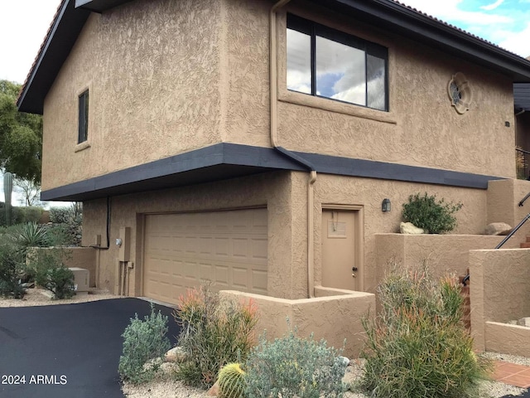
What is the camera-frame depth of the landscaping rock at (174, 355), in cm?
679.3
